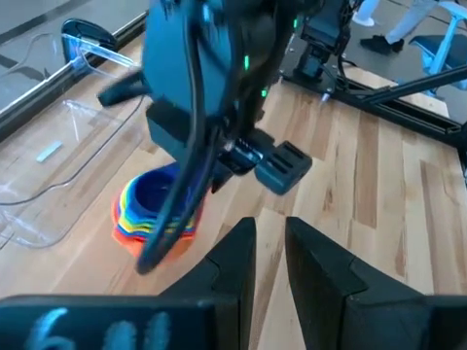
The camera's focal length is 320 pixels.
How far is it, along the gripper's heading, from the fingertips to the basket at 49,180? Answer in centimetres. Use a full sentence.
Only counting the approach direction, the basket at 49,180 is forward of the fingertip plane by 28 cm.
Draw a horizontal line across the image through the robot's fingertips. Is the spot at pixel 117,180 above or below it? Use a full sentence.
In the image, the spot at pixel 117,180 is above the robot's fingertips.
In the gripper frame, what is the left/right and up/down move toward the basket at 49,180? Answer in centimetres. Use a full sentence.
The alignment correction needed for the basket at 49,180 in gripper coordinates is 26 cm to the left and 9 cm down.
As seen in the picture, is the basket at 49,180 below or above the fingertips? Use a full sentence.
In the picture, the basket at 49,180 is above the fingertips.
